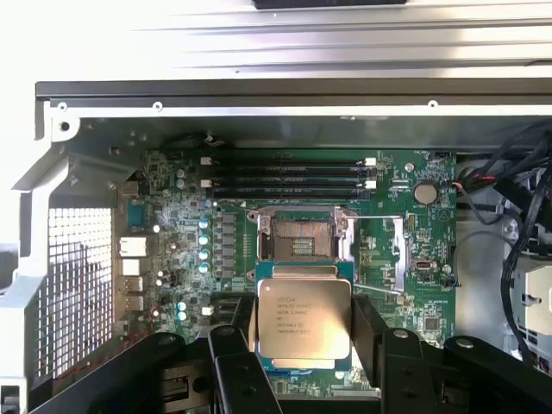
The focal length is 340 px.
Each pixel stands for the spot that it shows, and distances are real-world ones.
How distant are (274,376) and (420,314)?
14.8 centimetres

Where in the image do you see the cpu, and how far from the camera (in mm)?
(304, 317), 141 mm

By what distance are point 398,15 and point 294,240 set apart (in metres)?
0.247

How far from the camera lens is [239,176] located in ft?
1.046

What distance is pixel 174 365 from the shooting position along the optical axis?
9.6 centimetres

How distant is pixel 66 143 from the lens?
0.182m

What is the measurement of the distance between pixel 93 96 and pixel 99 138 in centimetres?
4.8

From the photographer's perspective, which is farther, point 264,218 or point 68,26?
point 68,26

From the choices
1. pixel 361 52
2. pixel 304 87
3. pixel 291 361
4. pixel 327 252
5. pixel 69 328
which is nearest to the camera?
pixel 291 361

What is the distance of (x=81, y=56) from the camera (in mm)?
354

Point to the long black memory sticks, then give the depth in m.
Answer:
[284,177], 0.317 m

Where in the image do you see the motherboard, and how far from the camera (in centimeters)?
[172, 260], 32.4 centimeters

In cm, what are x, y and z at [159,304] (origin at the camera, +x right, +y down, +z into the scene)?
(-11.0, 8.9, 32.2)

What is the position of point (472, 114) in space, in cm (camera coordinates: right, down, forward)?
(9.7, -4.7, 16.5)

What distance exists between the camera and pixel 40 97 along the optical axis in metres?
0.170

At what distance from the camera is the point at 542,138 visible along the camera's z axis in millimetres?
258

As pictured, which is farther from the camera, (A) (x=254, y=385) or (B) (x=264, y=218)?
(B) (x=264, y=218)

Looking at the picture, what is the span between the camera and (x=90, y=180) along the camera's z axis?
0.734ft

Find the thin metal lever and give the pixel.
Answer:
(379, 291)

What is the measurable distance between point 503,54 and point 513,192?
13.8cm

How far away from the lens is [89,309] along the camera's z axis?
0.829 ft
